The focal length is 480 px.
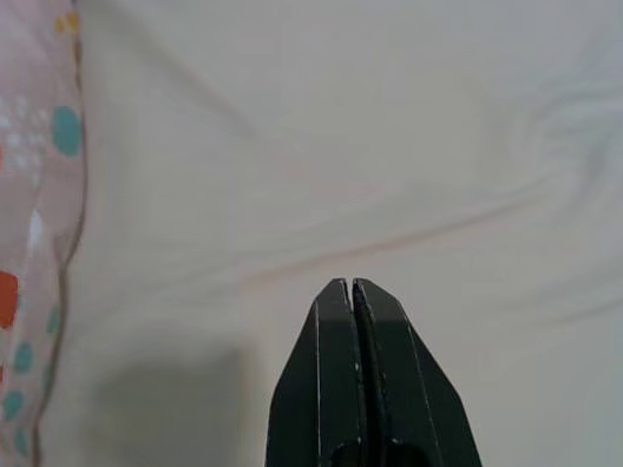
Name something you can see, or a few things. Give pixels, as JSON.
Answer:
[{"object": "sheet", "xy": [405, 132]}]

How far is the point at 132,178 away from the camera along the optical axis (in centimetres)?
28.4

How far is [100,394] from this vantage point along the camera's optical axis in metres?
0.241

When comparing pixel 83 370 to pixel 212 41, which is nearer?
pixel 83 370

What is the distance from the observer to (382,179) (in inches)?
12.25

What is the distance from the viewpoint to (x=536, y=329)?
0.289m

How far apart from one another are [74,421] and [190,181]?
5.61 inches

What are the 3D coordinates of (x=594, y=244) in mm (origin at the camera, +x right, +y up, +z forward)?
(187, -7, 316)

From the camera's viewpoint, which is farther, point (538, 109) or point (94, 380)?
point (538, 109)

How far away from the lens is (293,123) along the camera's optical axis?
0.315m

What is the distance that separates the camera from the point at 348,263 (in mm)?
286

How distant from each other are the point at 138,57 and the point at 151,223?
0.138 meters

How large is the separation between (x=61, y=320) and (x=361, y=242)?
174mm

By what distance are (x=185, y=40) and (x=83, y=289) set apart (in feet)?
0.647

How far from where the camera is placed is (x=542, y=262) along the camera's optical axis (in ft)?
1.004

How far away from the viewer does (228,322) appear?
0.848 feet

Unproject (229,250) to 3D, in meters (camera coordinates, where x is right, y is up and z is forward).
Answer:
(-0.047, -0.010, 0.273)
